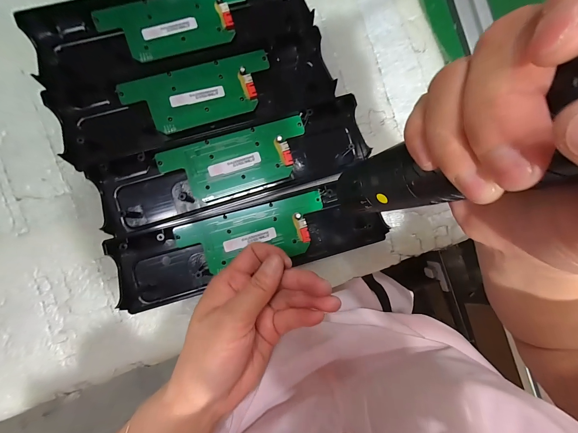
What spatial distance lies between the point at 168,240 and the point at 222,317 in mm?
100

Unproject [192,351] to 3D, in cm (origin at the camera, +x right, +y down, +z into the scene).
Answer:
(-6.3, 8.8, 16.3)

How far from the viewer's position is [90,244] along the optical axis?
22.5 centimetres

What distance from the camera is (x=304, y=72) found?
0.829ft

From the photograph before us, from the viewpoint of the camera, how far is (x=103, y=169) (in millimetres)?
224

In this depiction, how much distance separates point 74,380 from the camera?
22.5 cm

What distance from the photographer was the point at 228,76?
0.781 ft

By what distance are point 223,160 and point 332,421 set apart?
207mm

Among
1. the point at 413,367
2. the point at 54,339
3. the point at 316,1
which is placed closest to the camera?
the point at 413,367

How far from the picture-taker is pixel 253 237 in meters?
0.234

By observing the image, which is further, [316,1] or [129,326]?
[316,1]

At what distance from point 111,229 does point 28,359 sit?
0.133m

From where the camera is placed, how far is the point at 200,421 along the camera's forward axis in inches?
6.56

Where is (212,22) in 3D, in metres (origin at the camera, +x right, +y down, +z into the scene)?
(-0.072, -0.182, 0.237)

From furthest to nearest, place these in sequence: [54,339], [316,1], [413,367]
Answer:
[316,1] → [54,339] → [413,367]

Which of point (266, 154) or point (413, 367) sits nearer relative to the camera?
point (413, 367)

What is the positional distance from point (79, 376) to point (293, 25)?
1.255 feet

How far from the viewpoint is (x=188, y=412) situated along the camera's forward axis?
0.513 feet

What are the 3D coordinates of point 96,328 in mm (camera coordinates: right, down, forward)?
(-171, 99, 224)

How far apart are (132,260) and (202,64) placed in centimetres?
19.1

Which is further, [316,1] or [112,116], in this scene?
[316,1]

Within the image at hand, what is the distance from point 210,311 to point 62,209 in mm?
174

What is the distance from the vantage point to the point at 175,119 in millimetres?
230
